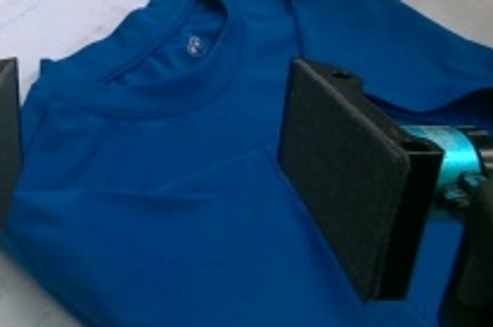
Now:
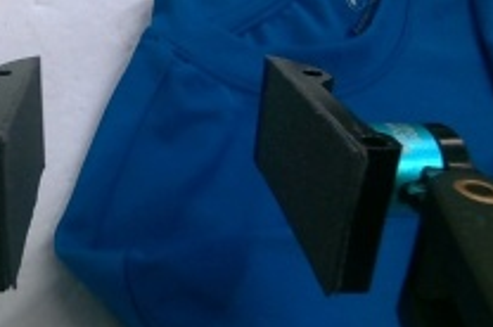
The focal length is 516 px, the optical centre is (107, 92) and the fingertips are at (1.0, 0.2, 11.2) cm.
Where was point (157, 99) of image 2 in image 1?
[40, 126]
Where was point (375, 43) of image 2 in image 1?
[210, 77]
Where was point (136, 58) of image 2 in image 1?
[25, 103]
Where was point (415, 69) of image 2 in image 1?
[246, 91]
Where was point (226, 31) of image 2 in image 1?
[96, 81]
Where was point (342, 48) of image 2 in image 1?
[179, 81]
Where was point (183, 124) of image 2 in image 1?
[60, 141]
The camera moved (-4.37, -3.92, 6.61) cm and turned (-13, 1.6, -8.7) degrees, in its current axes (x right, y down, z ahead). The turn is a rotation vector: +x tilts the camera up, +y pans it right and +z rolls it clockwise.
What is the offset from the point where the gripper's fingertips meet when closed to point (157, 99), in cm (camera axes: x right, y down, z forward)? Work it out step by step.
Match in image 1: (40, 126)
Lens distortion: small
Corrected for the turn = (40, 126) rotated by (13, -1.6, 8.7) degrees = (29, -3)
Parallax in x = 29 − 157 = -128 px
Pixels from centre = 29 − 107 = -78 px
Depth = (focal length × move right − pixels from centre × move ahead) / parallax = (516 × (-4.37) − (-78) × 6.61) / (-128) = (-2254.92 − (-515.58)) / (-128) = -1739.34 / (-128) = 13.6 cm
Right of the camera = (x − centre x) × depth / focal length = (157 − 107) × 13.6 / 516 = 1.3 cm
Down from the camera = (y − centre y) × depth / focal length = (99 − 92) × 13.6 / 516 = 0.2 cm
Offset = (right, down, depth) − fingertips = (1.3, 0.2, 13.6) − (1.0, 0.2, 11.2) = (0.3, 0.0, 2.4) cm
Between the fingers? no
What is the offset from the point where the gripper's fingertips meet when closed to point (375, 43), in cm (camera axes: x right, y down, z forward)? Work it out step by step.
Match in image 1: (210, 77)
Lens distortion: small
Corrected for the turn = (210, 77) rotated by (13, -1.6, 8.7) degrees = (208, -27)
Parallax in x = 208 − 375 = -167 px
Pixels from centre = 208 − 107 = 101 px
Depth = (focal length × move right − pixels from centre × move ahead) / parallax = (516 × (-4.37) − 101 × 6.61) / (-167) = (-2254.92 − 667.61) / (-167) = -2922.53 / (-167) = 17.5 cm
Right of the camera = (x − centre x) × depth / focal length = (375 − 107) × 17.5 / 516 = 9.1 cm
Down from the camera = (y − centre y) × depth / focal length = (43 − 92) × 17.5 / 516 = -1.7 cm
Offset = (right, down, depth) − fingertips = (9.1, -1.7, 17.5) − (1.0, 0.2, 11.2) = (8.1, -1.9, 6.3) cm
Between the fingers? no
